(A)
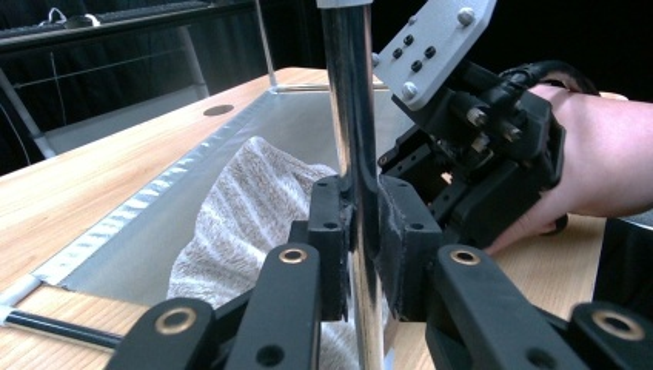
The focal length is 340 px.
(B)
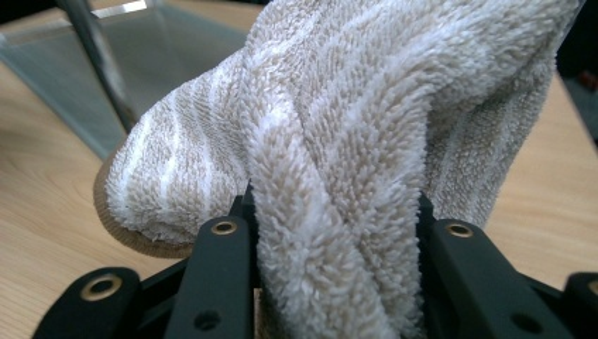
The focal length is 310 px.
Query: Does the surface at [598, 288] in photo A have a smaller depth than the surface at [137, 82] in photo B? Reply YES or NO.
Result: YES
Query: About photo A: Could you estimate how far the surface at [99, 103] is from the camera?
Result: 162.4 cm
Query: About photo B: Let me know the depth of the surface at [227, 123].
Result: 9.9 cm
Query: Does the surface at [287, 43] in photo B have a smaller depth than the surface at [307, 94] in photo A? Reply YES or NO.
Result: YES
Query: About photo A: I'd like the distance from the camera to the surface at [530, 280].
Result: 20.3 cm
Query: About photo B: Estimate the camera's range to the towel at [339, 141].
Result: 7.7 cm
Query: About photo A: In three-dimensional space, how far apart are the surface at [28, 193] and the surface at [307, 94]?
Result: 39.6 cm
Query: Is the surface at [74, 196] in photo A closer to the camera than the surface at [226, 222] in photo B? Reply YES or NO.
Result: NO
